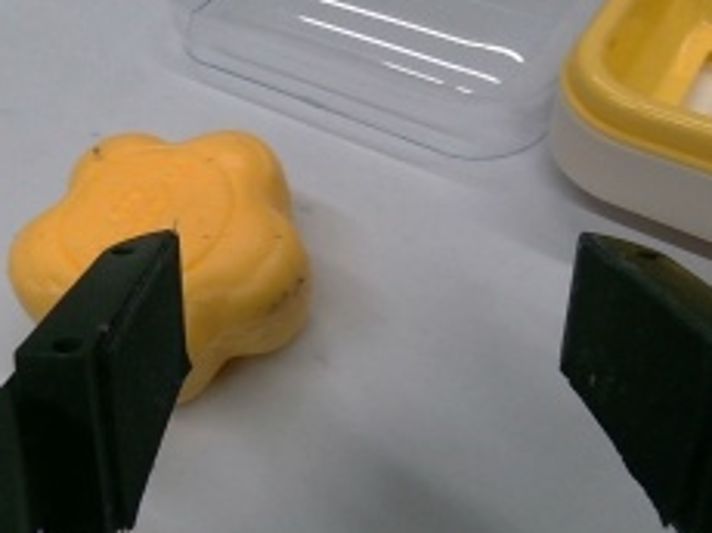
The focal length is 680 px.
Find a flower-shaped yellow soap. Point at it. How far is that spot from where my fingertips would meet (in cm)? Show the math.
Where the fingertips would meet: at (371, 293), depth ≈ 11.2 cm
Flower-shaped yellow soap: at (202, 187), depth ≈ 14.2 cm
Ahead = object depth - fingertip depth = 14.2 - 11.2 = 3.0 cm
Right of the fingertips ≈ -3.3 cm
Down from the fingertips ≈ -2.0 cm
Straight-line distance = sqrt(ahead^2 + right^2 + down^2) = sqrt(3.0^2 + (-3.3)^2 + (-2.0)^2) = 4.9 cm
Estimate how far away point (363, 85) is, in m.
0.207
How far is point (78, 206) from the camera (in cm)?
14.4
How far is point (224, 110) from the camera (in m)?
0.208
